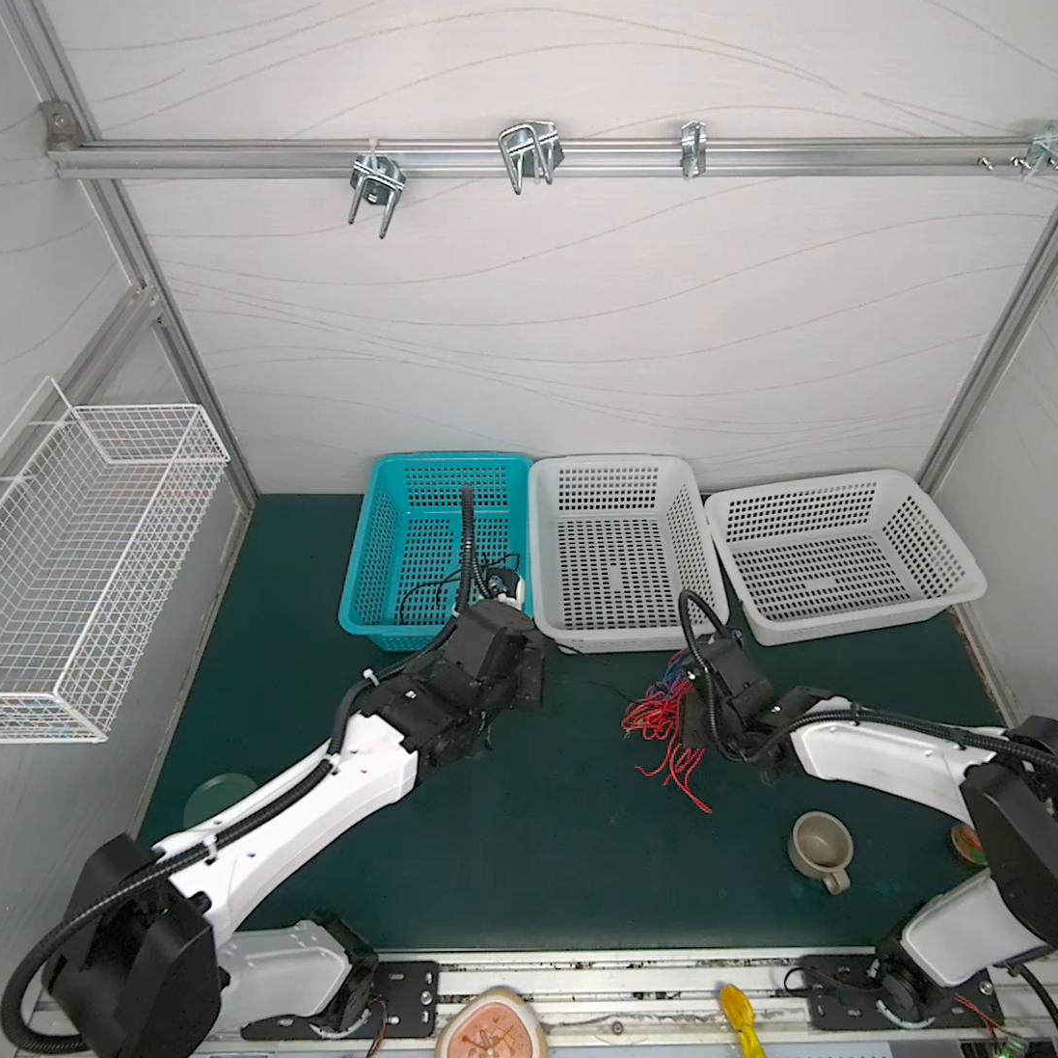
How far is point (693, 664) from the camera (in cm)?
73.2
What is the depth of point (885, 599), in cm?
102.0
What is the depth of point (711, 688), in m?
0.729
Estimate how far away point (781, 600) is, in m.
1.020
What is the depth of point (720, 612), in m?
0.956
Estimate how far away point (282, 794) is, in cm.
48.6
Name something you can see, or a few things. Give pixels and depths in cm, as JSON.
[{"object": "olive ceramic cup", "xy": [821, 845], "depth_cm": 85.6}]
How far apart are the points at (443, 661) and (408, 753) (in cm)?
10.2
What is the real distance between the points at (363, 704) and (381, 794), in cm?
7.6
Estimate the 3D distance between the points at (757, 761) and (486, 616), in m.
0.297
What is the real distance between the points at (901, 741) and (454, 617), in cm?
38.4
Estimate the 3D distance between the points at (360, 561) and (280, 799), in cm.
58.7
